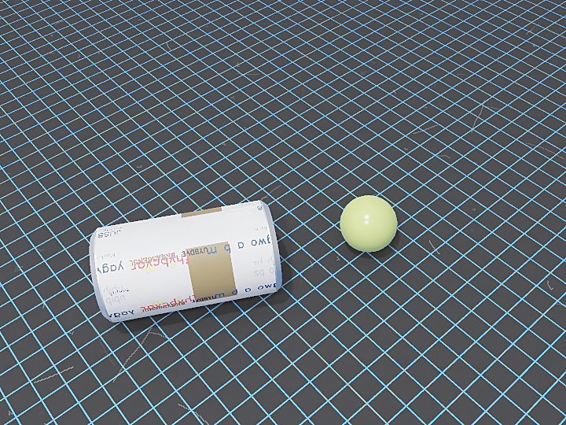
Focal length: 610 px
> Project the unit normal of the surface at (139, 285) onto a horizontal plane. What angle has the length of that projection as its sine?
~57°
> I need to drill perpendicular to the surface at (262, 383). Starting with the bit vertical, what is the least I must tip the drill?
~0°
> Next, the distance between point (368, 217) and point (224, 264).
~11.2 cm
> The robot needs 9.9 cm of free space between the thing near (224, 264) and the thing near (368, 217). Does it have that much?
no
